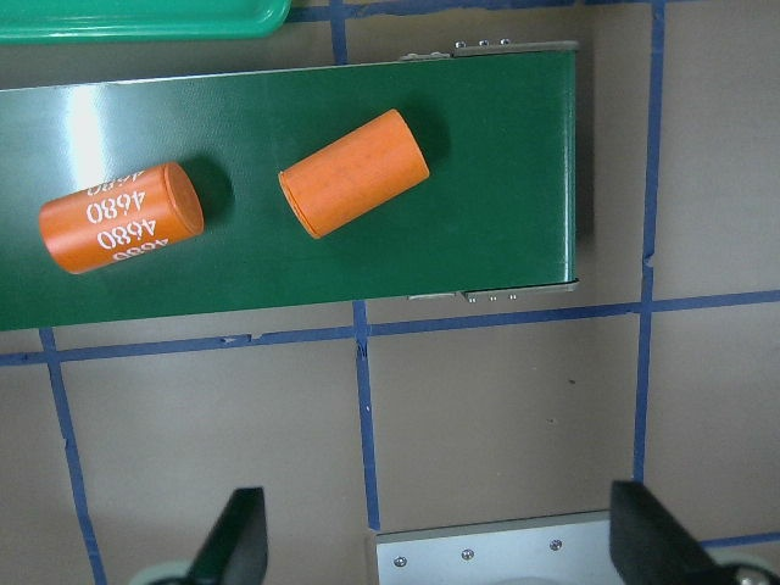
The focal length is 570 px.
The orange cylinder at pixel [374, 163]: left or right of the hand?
Pretty sure it's left.
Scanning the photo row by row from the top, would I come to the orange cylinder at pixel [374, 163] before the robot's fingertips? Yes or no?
Yes.
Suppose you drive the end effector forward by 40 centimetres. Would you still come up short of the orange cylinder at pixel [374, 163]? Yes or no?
no
